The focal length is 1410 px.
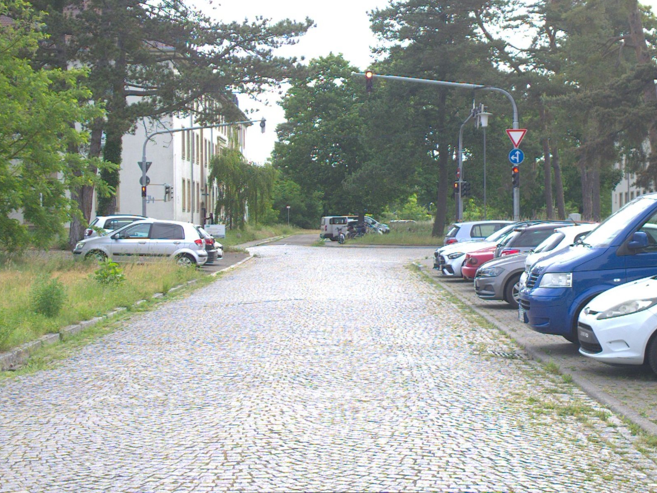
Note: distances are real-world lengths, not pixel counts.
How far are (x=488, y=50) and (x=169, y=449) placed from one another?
7113 cm

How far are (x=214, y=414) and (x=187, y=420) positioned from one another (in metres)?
0.30

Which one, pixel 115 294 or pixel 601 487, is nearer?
pixel 601 487

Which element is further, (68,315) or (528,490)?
(68,315)

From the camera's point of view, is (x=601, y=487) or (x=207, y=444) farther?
(x=207, y=444)

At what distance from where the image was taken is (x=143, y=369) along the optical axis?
48.6ft

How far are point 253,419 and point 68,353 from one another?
260 inches

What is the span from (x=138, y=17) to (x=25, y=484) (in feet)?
162

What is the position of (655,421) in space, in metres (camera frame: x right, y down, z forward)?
(2.62, 1.40, 11.28)

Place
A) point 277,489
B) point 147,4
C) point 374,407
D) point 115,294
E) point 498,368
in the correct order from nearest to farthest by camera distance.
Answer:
point 277,489, point 374,407, point 498,368, point 115,294, point 147,4

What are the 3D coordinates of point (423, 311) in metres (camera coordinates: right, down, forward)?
(1.60, 1.09, 23.79)

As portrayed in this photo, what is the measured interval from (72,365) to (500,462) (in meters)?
7.97

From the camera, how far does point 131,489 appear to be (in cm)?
810

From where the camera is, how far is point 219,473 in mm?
8534

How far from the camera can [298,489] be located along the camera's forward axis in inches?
315

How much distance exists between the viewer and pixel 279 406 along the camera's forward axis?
11.7 metres

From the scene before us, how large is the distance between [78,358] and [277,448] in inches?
312

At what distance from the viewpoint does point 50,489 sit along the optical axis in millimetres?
7993

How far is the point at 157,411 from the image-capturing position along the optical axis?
1143 cm

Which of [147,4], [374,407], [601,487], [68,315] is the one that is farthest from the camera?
[147,4]

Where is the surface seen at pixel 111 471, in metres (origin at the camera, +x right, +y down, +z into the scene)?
(-1.33, 1.37, 8.63)

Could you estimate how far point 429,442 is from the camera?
9.75m

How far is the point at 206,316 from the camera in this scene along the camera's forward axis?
22.6 meters
